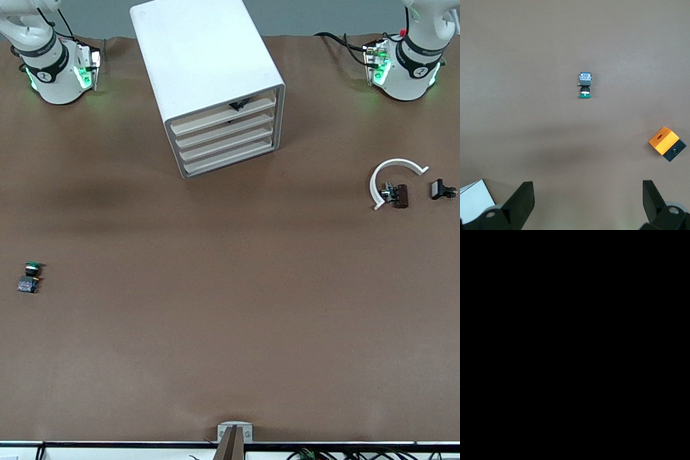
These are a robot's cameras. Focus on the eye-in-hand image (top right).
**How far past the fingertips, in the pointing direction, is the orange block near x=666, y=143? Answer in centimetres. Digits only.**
36.7

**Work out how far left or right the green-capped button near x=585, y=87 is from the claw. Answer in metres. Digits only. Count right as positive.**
-0.033

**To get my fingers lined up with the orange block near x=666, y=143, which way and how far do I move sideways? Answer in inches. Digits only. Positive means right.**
+8.1

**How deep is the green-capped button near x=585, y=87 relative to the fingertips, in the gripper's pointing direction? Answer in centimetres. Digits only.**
42.7

